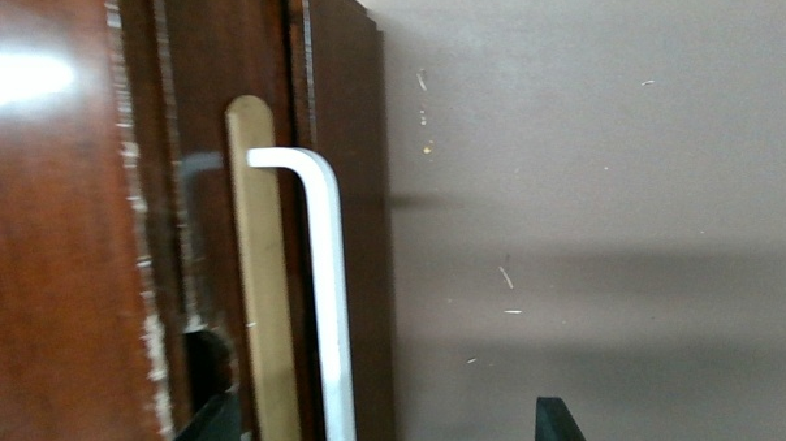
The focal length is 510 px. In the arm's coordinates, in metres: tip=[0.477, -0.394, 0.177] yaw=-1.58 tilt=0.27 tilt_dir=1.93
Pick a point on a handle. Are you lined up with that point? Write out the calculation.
Handle: pixel (333, 318)
Where the gripper would land: (472, 261)
Offset right in the picture ≈ -0.030 m
Offset up in the picture ≈ 0.018 m, ignoring height (the point only appears below the landing spot because of the viewpoint)
Picture right, in the arm's axes = (cos(yaw), sin(yaw)) = (cos(-1.58), sin(-1.58)) = (-0.009, -1.000)
Picture up, in the arm's axes = (-sin(yaw), cos(yaw)) = (1.000, -0.009)
Move = offset right * picture right + offset up * picture up = -0.030 * (-0.009, -1.000) + 0.018 * (1.000, -0.009) = (0.018, 0.030) m
Target = tip + move = (0.477, -0.394) + (0.018, 0.030) = (0.495, -0.364) m
Length of the move = sqrt(0.018^2 + 0.030^2) = 0.035 m
Lined up (within 0.02 m)? 0.035 >= 0.02, so no
